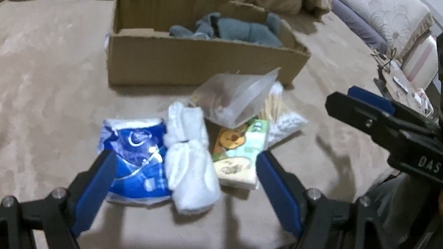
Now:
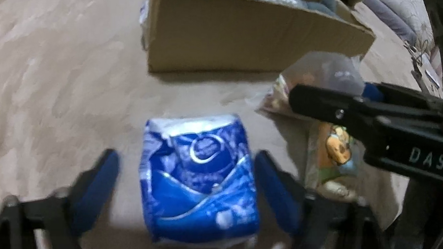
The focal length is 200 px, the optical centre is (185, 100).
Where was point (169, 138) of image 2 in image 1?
[116, 130]
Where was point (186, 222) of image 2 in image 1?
[125, 184]
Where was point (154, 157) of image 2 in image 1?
[106, 142]
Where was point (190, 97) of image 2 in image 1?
[135, 105]
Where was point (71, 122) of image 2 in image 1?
[55, 121]
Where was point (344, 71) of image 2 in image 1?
[238, 88]
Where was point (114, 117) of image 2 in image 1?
[84, 118]
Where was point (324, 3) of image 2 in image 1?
[268, 25]
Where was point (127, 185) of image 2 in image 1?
[90, 162]
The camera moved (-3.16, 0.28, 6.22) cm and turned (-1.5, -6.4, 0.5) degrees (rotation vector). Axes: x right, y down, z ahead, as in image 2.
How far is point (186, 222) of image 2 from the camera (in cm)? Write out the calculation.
Match in image 1: (125, 184)
Lens distortion: too large to triangulate
Depth ≈ 8.1 cm
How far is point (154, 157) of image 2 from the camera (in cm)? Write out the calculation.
Match in image 1: (106, 142)
Lens distortion: too large to triangulate
Depth ≈ 9.7 cm
